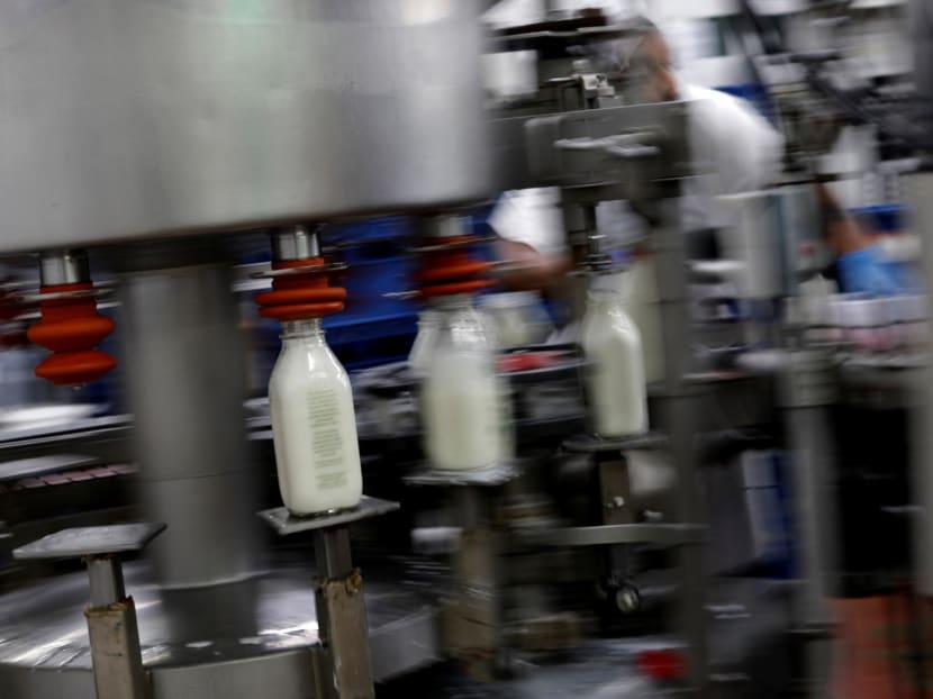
Give me the depth of the blue glove.
Somewhere near 3.26 metres.
Give me the depth of the orange rubber gasket located at [71, 337].
Somewhere near 2.05 metres.
Give me the depth of the glass milk bottle located at [314, 424].
Somewhere near 2.04 metres.
Give me the depth of the metal cylinder located at [190, 421].
Somewhere near 2.28 metres.
